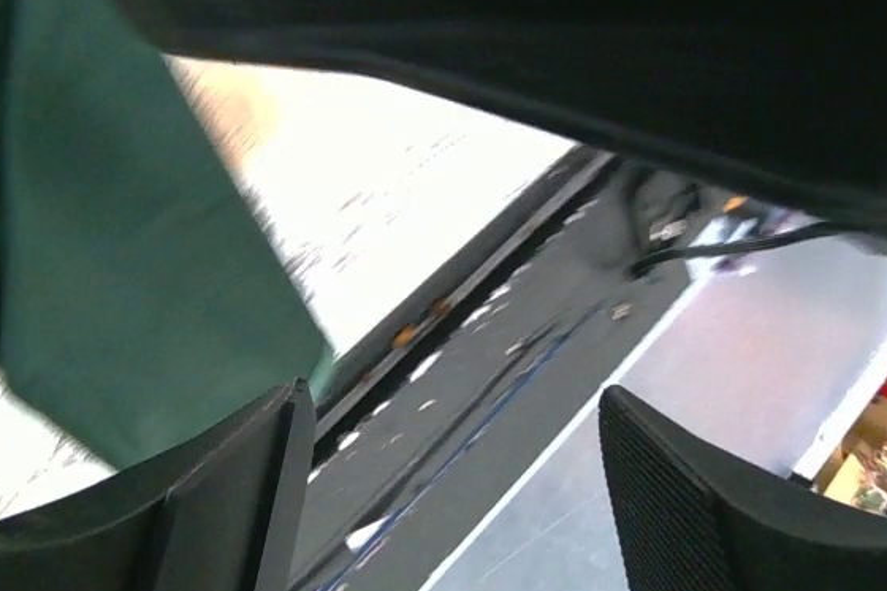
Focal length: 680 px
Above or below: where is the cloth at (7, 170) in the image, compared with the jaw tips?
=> above
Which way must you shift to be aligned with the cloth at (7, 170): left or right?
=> left
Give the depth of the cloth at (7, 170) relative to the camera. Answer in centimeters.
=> 17.2 cm
